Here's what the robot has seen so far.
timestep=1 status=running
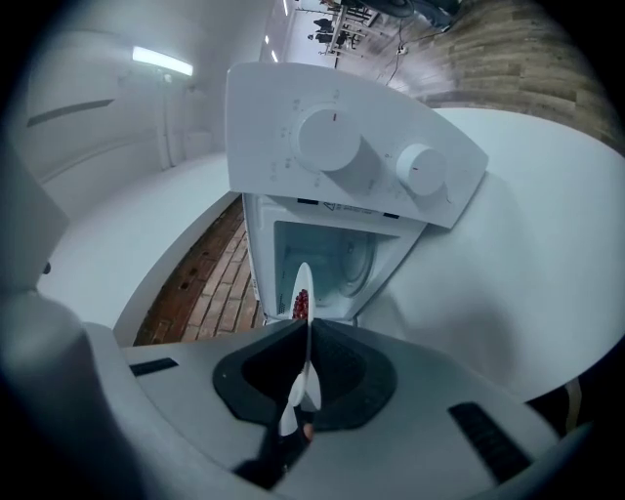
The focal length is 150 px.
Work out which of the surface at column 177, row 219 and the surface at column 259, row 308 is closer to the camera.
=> surface at column 259, row 308
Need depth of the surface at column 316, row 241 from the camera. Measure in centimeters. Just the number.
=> 54
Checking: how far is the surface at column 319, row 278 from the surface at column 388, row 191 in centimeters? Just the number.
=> 40
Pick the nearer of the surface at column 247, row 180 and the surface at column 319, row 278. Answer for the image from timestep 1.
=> surface at column 247, row 180
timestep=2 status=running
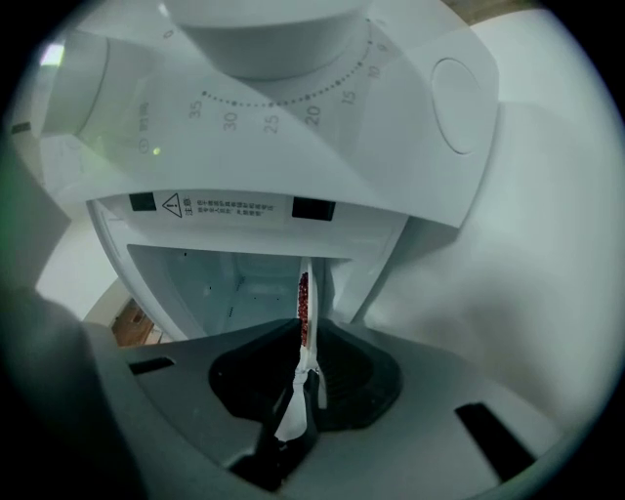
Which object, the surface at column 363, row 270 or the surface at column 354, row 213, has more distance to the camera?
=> surface at column 363, row 270
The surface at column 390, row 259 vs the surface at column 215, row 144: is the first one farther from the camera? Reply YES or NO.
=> YES
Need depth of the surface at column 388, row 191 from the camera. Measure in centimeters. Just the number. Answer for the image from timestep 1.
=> 11
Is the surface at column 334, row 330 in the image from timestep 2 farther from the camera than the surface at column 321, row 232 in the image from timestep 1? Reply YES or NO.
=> NO
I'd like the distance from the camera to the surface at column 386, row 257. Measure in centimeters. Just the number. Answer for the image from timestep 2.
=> 11
